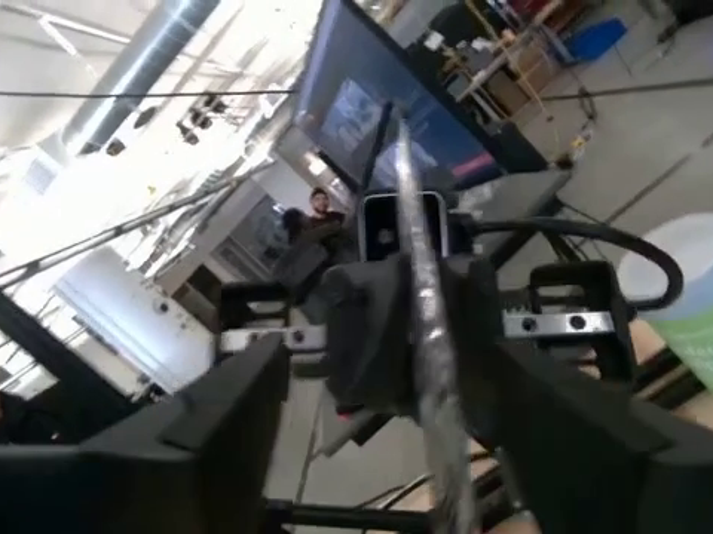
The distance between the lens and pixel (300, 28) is 4.735 m.
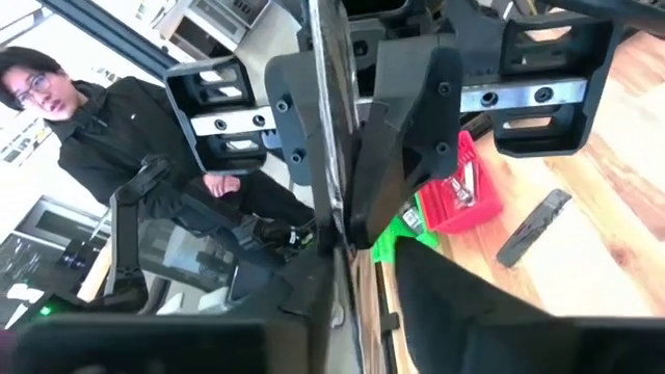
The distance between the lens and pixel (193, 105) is 0.170 m.
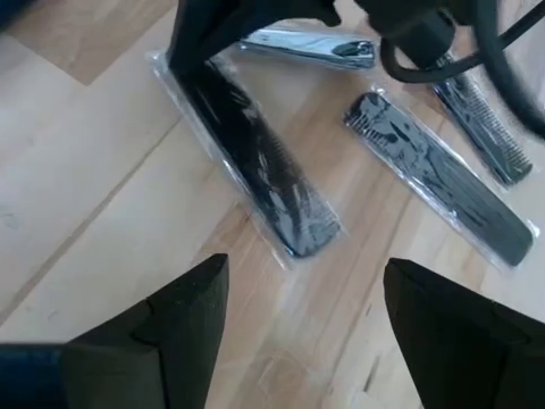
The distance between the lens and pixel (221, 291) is 0.096 m.
